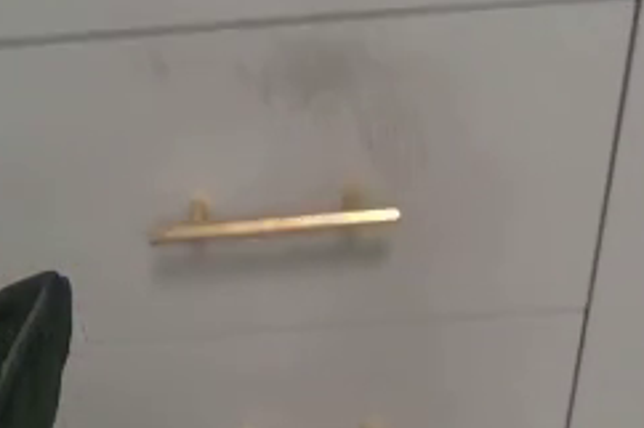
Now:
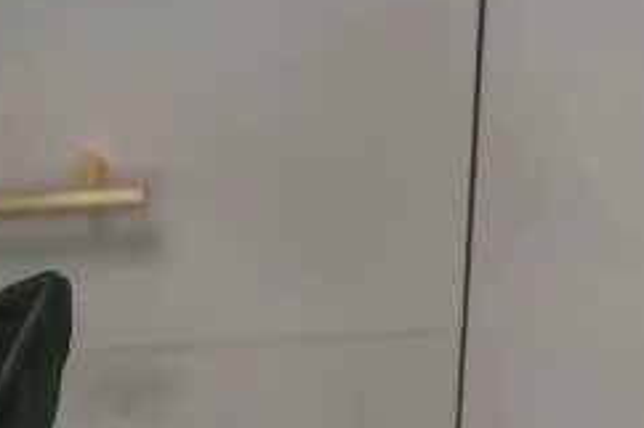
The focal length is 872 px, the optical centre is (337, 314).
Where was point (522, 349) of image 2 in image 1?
out of view
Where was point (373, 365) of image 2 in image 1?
[562, 21]
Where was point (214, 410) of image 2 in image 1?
[405, 77]
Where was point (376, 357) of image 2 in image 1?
[566, 10]
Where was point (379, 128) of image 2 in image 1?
out of view
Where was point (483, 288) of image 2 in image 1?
out of view
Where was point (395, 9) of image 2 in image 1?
out of view
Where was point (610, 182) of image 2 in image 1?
out of view
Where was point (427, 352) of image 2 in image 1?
[613, 6]
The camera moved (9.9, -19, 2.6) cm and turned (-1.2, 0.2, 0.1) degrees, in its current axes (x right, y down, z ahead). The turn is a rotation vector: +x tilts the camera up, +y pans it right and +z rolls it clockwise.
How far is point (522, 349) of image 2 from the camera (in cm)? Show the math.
In image 1: out of view, so can't triangulate
Depth ≈ 42.8 cm
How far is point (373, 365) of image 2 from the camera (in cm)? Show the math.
In image 1: (562, 21)
Lens distortion: small
Without the rotation = (562, 21) rotated by (1.2, -0.2, -0.1) degrees = (560, 0)
Parallax in y = 0 - 365 = -365 px
Pixels from centre = 0 - 314 = -314 px
Depth = (focal length × move down - pixels from centre × move ahead) / parallax = (872 × (-19) - (-314) × 2.6) / (-365) = (-16568 - (-816.4)) / (-365) = -15751.6 / (-365) = 43.2 cm
